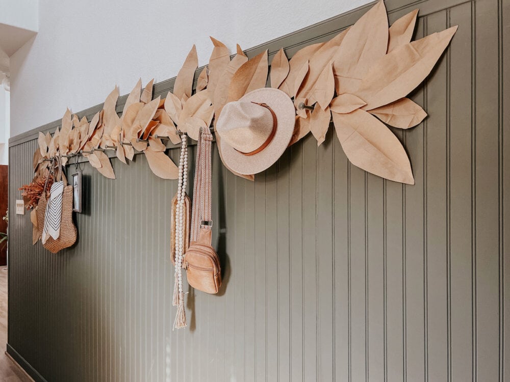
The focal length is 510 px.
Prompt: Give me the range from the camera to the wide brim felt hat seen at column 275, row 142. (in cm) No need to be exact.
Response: 174 cm

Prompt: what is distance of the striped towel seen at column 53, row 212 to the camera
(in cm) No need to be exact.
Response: 293 cm

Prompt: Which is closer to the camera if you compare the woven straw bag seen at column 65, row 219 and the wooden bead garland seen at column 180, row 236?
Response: the wooden bead garland

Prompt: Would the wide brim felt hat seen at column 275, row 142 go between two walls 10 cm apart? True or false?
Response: false

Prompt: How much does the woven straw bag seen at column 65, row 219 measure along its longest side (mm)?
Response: 510 mm

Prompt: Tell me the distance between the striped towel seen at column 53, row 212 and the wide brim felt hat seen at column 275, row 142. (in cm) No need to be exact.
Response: 172 cm

